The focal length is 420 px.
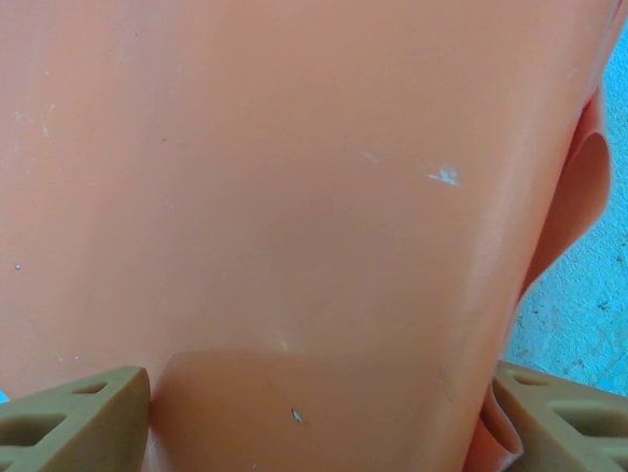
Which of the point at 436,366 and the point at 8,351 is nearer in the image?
the point at 436,366

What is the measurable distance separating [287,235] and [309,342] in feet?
0.07

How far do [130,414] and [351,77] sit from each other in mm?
78

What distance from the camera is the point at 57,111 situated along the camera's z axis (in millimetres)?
118

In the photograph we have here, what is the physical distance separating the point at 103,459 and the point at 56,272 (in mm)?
60

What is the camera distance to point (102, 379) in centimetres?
8.3

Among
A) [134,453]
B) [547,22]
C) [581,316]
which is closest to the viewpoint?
[547,22]

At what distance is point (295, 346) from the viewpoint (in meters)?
0.08

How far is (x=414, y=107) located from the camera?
72 millimetres

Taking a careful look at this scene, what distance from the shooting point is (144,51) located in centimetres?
10.2

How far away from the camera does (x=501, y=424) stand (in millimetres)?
73

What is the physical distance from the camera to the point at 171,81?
3.80 inches

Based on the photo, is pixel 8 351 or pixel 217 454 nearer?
pixel 217 454

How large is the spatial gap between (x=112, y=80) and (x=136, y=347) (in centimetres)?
6.9

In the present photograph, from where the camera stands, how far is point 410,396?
68 mm

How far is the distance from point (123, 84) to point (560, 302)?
0.13 meters

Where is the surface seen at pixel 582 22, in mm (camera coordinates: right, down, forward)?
(40, -32, 62)

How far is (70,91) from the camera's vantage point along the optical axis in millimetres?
116

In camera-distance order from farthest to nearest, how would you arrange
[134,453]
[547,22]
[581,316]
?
[581,316] → [134,453] → [547,22]

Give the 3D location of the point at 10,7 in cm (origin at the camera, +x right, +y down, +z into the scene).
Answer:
(-9.9, -7.5, 13.1)

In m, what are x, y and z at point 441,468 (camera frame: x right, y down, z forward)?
(0.020, 0.037, 0.067)

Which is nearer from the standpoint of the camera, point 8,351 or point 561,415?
point 561,415
